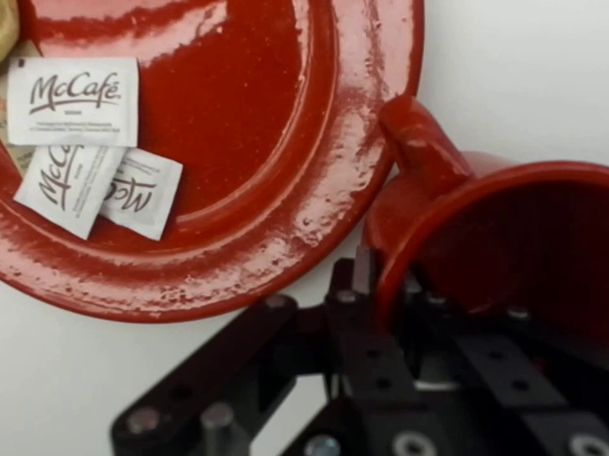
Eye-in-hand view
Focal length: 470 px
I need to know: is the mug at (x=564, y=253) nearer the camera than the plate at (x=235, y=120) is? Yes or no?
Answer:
yes
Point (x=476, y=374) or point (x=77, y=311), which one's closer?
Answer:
point (x=476, y=374)
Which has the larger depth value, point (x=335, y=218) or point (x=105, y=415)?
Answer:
point (x=105, y=415)
